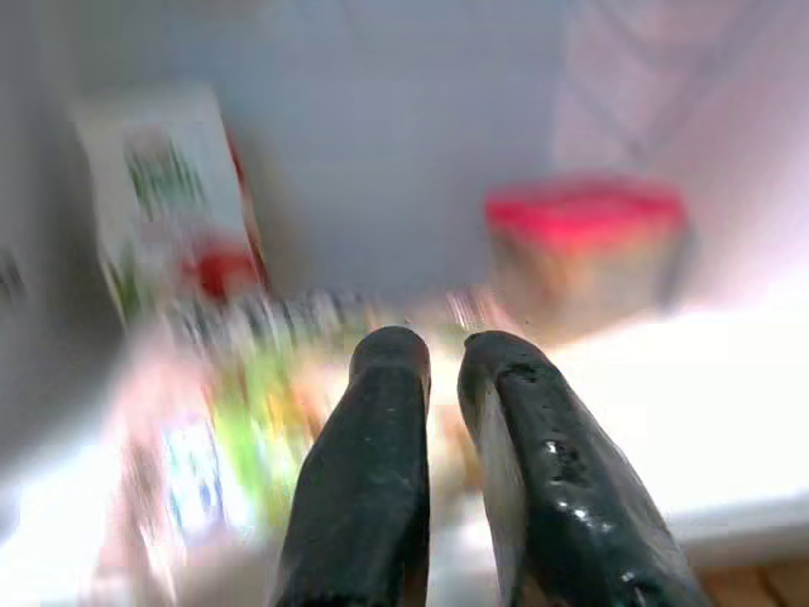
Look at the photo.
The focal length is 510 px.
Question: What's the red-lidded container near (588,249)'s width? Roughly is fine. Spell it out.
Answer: ten centimetres

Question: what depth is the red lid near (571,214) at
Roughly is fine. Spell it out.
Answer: twenty-eight centimetres

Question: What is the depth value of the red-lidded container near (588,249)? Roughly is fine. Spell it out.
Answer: twenty-seven centimetres

